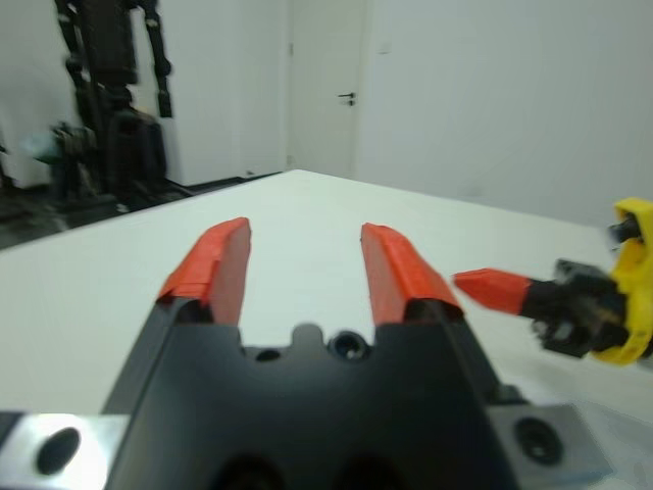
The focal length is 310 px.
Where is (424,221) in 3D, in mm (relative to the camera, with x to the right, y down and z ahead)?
(251, -76, 652)

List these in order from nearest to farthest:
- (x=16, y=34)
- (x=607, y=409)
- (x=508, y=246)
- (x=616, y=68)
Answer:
(x=607, y=409)
(x=508, y=246)
(x=616, y=68)
(x=16, y=34)

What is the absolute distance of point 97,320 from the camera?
0.328m

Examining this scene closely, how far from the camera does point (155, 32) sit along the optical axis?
1.815 meters

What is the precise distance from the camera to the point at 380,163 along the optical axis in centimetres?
257.8

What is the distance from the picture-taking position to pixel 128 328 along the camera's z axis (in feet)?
1.047

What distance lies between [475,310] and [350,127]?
258.0 centimetres

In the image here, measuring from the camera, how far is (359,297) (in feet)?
1.271

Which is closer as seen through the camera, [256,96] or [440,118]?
[440,118]

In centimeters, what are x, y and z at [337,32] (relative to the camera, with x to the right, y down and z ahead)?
(24.3, -181.1, 246.5)

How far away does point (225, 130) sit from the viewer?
108.36 inches

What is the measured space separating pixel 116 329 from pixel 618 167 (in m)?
2.396

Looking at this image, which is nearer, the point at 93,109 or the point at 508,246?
the point at 508,246

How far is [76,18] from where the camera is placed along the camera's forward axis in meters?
1.618

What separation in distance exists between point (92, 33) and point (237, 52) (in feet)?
4.040

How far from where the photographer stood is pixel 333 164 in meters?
2.898

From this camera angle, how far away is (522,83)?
1.803 m

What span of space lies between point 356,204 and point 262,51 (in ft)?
8.709

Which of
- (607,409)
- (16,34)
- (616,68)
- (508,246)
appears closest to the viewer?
(607,409)

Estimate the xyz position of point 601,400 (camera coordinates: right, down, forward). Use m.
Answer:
(0.256, 0.125, 0.259)

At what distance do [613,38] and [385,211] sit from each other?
1889mm

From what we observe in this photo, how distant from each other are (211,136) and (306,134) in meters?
0.900

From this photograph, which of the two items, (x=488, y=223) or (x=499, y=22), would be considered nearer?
(x=488, y=223)
